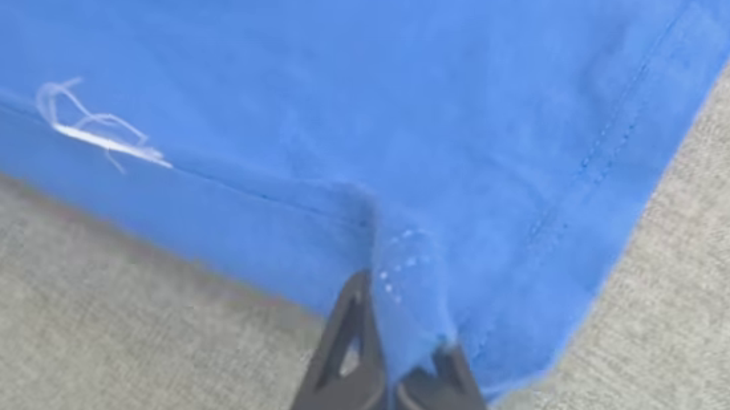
pixel (238, 243) range from camera (centimetres) = 15.8
camera range to pixel (721, 358) (centimetres) = 14.4
pixel (608, 349) distance from viewpoint (centimetres) = 14.6
pixel (108, 366) distance from lens (centimetres) = 15.9
pixel (721, 358) distance from pixel (238, 243) (centimetres) = 11.3
pixel (13, 339) depth estimate (centimetres) = 16.4
pixel (493, 150) range from camera (centimetres) = 16.3
